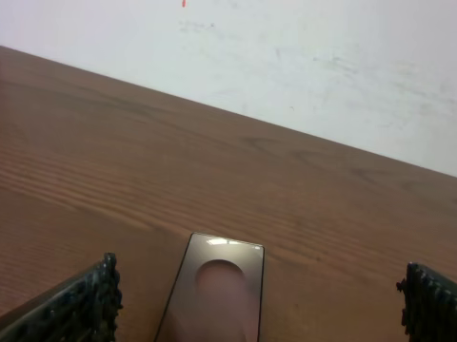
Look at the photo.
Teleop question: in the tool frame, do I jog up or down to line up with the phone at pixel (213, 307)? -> The gripper should go down.
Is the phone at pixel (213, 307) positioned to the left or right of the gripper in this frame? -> I'd say left.
